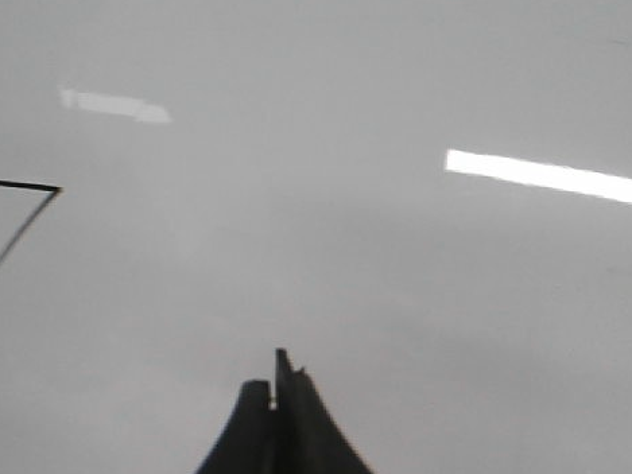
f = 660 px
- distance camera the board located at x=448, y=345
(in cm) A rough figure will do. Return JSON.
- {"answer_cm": 33}
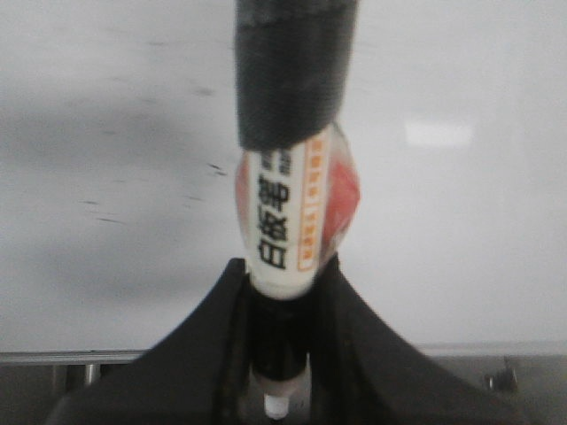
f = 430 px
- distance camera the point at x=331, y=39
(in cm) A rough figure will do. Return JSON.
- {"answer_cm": 7}
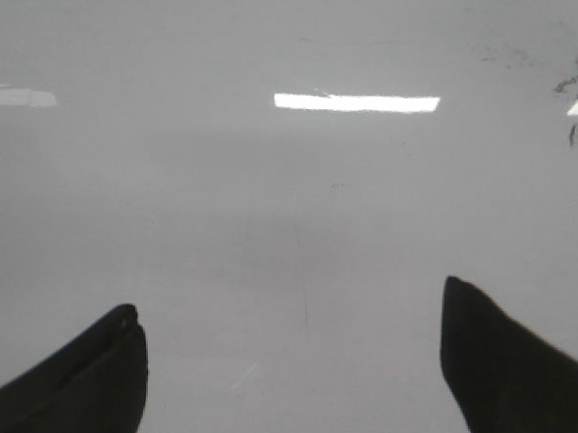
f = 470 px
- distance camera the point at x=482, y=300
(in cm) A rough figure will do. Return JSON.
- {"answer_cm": 11}
